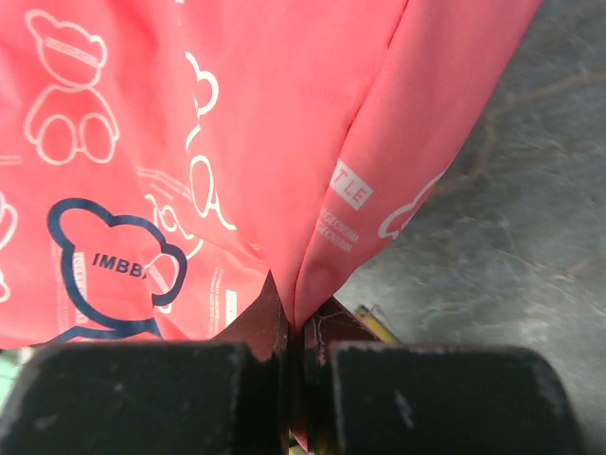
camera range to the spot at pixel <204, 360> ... 33 millimetres
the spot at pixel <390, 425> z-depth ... 29 millimetres
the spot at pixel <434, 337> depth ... 298 millimetres
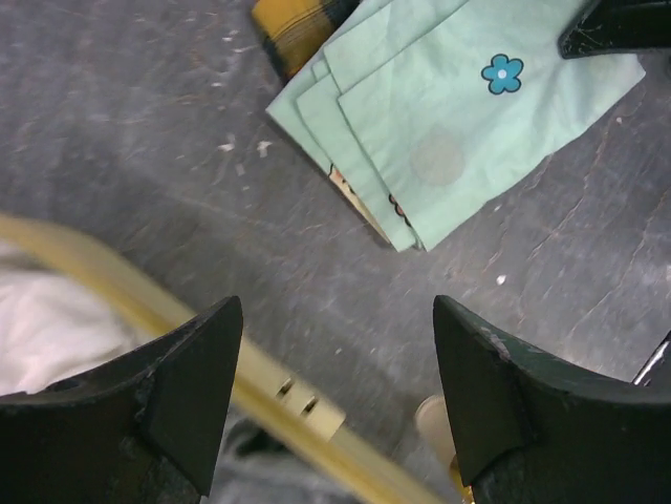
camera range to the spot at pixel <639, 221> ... 330 millimetres
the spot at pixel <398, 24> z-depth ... 258 millimetres
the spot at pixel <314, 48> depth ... 276 millimetres
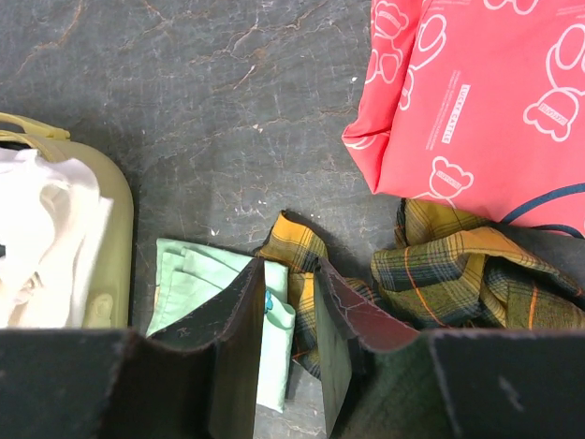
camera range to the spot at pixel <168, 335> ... 73 millimetres
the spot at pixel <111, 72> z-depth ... 469 millimetres
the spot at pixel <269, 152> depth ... 379 millimetres
